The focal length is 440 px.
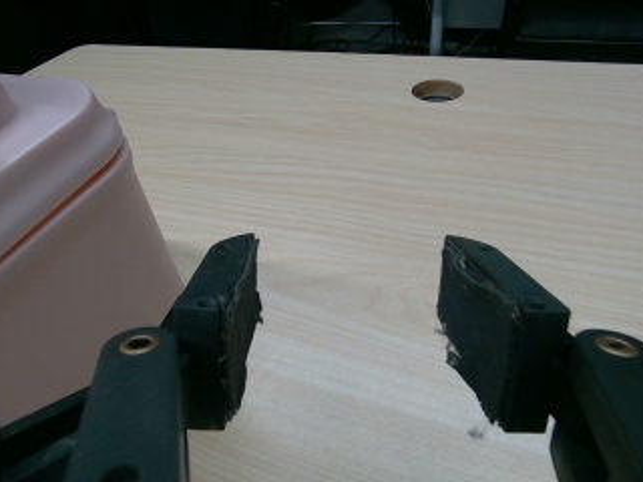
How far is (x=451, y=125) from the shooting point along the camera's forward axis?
377mm

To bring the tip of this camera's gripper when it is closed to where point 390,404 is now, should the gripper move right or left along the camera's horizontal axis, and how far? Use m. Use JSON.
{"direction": "right", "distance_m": 0.026}

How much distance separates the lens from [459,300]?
0.296ft

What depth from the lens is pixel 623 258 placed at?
25.5 cm

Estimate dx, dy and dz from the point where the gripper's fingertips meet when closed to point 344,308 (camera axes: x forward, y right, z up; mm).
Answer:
(134, 7, -32)

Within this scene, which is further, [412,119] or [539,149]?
[412,119]

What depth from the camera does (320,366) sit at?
222 mm

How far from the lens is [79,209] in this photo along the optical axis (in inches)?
4.92

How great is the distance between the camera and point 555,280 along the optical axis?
248 millimetres

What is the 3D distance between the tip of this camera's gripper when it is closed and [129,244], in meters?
0.08

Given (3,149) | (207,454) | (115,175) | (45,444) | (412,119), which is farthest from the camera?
(412,119)

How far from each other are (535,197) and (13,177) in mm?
294

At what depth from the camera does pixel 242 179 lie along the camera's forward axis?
1.137ft

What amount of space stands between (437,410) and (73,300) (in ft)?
0.52

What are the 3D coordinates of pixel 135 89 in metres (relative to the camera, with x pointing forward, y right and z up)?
(0.500, -0.216, 0.176)

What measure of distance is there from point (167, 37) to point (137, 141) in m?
1.37

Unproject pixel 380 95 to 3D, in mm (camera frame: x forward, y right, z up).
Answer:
(428, 58, 143)

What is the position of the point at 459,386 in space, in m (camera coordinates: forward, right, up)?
(0.208, 0.065, -0.069)

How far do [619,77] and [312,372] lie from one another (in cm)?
40.5

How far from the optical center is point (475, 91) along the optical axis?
1.367 feet

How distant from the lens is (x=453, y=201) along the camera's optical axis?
0.30m

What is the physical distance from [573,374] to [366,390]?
0.15 m

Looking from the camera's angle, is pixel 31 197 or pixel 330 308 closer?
pixel 31 197

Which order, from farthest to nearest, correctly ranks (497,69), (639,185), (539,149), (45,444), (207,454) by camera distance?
1. (497,69)
2. (539,149)
3. (639,185)
4. (207,454)
5. (45,444)

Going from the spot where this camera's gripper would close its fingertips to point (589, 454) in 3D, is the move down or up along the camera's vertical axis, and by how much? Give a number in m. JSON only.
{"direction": "down", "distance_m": 0.025}

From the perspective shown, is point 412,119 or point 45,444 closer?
point 45,444

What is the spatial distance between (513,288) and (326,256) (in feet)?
0.67
